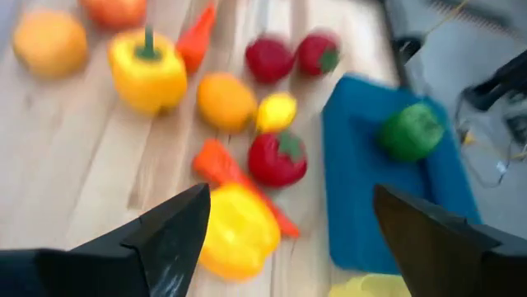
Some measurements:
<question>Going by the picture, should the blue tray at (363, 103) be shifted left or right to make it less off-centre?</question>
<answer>Left</answer>
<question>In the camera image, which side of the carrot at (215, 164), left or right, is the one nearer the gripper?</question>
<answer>Right</answer>
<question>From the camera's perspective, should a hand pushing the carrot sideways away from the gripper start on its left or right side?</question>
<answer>Right</answer>
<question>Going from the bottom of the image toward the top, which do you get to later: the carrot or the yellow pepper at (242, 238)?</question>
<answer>The carrot</answer>
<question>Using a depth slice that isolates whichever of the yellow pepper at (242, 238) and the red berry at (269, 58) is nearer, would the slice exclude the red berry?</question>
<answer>Yes</answer>
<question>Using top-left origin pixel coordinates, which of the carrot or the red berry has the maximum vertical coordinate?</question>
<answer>The carrot</answer>
